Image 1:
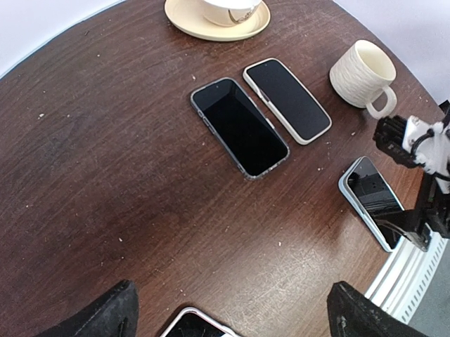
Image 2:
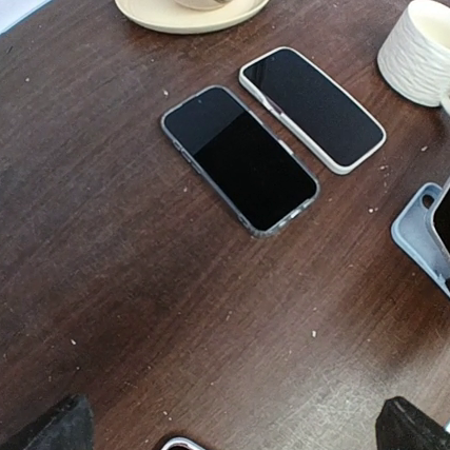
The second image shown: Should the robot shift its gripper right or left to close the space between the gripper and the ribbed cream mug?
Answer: right
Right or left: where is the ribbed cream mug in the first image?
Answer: right
